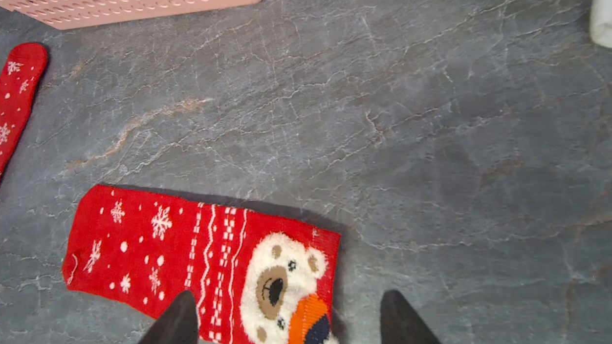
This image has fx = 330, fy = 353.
Along where the gripper points, the separation between its tips and the red snowflake sock located at x=8, y=105 is 28.0 centimetres.
To grasp the red snowflake sock located at x=8, y=105, the jaws have to slide left.
